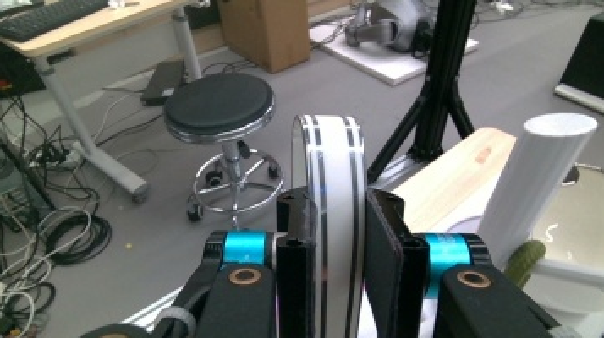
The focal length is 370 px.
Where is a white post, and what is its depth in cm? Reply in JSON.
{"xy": [540, 178], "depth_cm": 13.5}
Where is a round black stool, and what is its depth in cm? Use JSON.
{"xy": [219, 105], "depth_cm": 102.3}
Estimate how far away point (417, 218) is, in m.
0.460
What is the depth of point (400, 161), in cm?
149.1
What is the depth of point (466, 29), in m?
1.115
